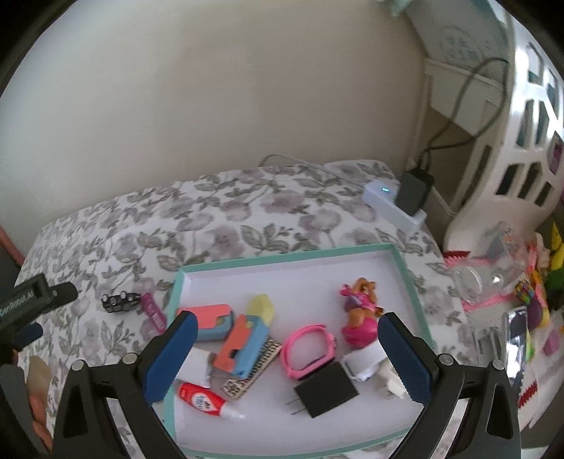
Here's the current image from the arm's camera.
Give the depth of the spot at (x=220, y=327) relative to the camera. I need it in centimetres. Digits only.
22.2

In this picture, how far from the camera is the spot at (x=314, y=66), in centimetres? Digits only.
31.5

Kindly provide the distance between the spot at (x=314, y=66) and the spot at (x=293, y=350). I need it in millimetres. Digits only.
484

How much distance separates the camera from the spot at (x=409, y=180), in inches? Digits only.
10.5

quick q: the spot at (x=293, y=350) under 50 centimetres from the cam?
Yep.

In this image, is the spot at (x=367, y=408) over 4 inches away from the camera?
Yep.

